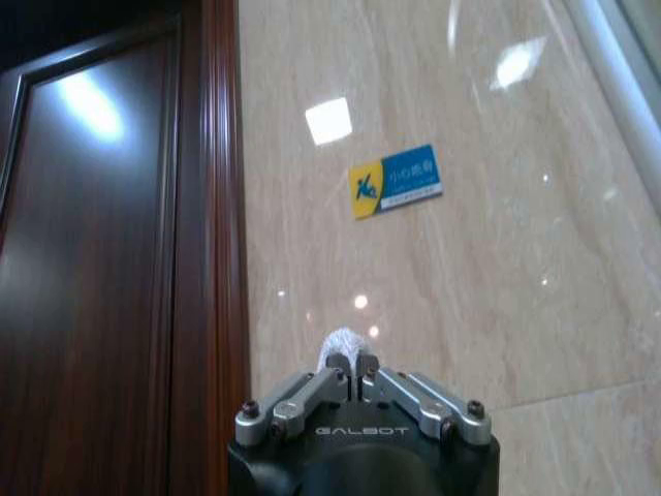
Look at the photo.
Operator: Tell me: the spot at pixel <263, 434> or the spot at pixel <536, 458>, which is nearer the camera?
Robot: the spot at pixel <263, 434>
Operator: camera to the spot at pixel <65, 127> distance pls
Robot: Looks like 29.7 in.
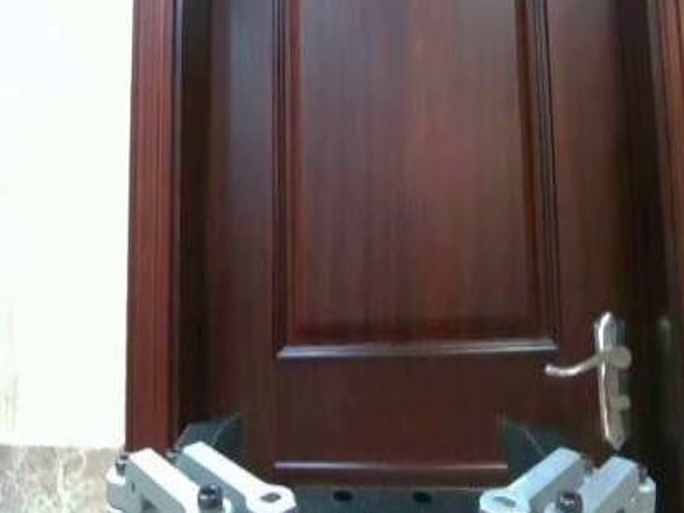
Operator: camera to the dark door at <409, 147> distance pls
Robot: Looks like 34.3 in.
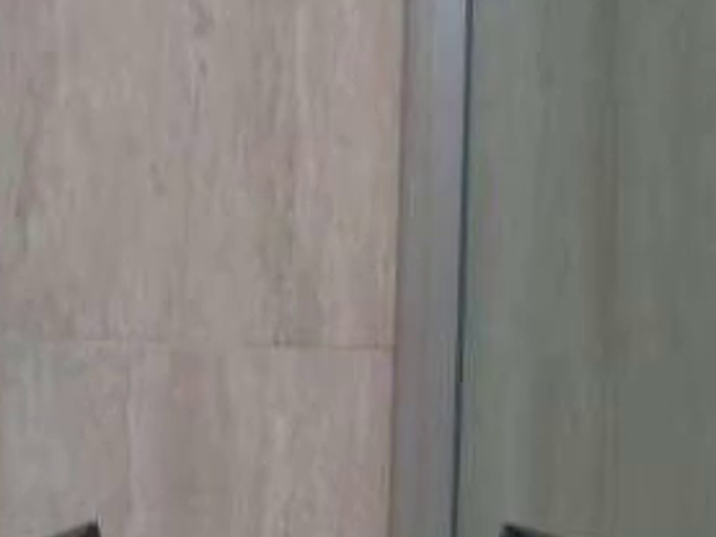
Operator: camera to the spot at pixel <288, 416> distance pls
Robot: Looks like 22.0 in.
